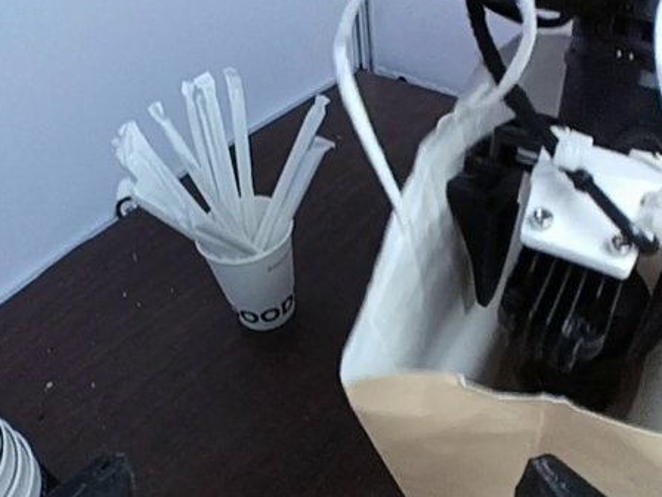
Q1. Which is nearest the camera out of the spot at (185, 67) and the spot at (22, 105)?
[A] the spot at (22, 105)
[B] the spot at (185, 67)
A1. A

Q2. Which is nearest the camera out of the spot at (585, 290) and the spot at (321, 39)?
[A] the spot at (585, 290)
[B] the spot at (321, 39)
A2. A

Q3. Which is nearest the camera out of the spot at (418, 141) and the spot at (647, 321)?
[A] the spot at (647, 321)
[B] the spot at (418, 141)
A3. A

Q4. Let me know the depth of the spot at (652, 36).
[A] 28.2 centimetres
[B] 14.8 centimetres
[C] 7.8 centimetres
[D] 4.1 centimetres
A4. B

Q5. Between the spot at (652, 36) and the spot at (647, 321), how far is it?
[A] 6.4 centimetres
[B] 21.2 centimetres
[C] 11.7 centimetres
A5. C

